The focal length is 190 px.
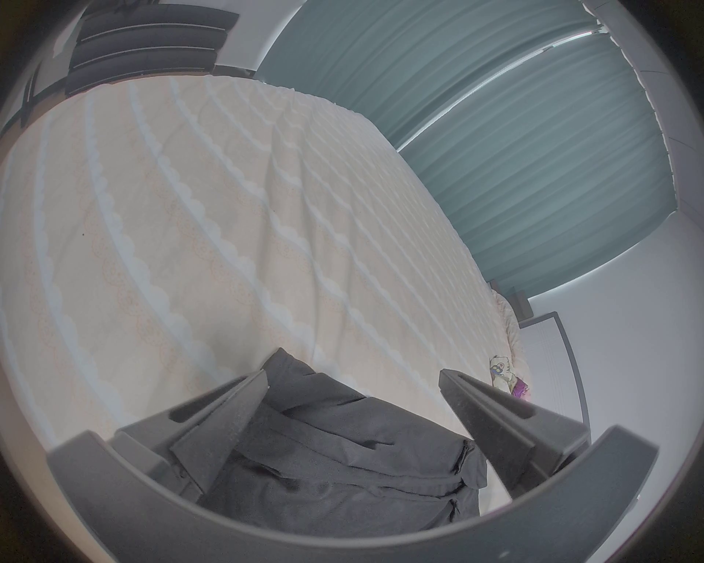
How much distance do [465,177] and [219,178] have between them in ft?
5.055

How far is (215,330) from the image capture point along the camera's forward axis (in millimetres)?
130

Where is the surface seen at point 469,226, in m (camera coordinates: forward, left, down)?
(1.368, -0.964, -0.448)

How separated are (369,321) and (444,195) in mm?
1449

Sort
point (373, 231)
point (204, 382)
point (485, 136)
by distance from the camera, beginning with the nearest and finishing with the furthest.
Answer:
point (204, 382) → point (373, 231) → point (485, 136)

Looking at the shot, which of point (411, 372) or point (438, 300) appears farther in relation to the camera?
point (438, 300)

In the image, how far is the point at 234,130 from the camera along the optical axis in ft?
0.712

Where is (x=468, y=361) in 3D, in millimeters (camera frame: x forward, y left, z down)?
(451, -325, 222)

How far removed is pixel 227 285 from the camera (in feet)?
0.494

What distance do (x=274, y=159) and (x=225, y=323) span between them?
0.826ft

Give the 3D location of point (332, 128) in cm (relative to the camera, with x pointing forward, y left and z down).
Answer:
(47.9, 5.6, -46.2)

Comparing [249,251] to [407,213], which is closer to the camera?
[249,251]

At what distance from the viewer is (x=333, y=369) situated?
19.0cm

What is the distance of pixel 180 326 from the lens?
0.372 feet

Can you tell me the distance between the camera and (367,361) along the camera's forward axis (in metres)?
0.227

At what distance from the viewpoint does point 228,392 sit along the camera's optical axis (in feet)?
0.204

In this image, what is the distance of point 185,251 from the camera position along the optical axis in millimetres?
134

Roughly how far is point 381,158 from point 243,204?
66.9 centimetres

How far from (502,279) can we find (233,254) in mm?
2064

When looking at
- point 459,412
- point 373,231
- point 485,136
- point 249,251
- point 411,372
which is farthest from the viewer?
point 485,136

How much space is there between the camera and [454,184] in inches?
48.35

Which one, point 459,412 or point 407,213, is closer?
point 459,412

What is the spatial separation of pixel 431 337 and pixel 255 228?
354 mm
